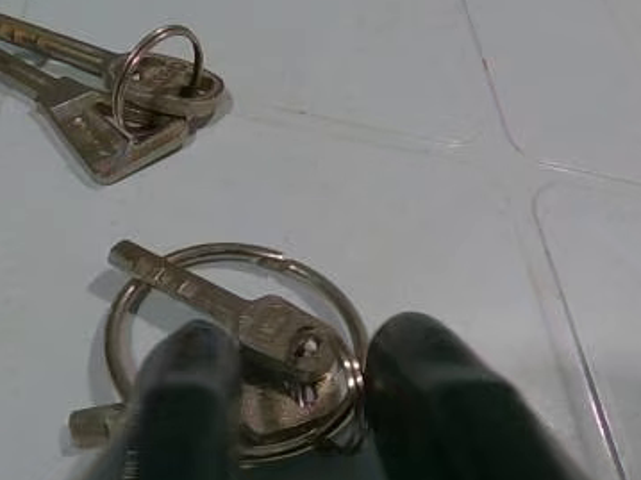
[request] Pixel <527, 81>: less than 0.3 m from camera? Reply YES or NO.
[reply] YES
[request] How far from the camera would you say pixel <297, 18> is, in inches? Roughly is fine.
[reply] roughly 7 in
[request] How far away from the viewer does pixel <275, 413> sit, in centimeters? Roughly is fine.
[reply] roughly 11 cm
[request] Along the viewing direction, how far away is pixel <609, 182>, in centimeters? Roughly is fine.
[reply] roughly 16 cm
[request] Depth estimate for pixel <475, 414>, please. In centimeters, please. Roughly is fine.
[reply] roughly 8 cm
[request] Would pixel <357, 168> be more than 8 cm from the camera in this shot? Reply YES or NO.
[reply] YES
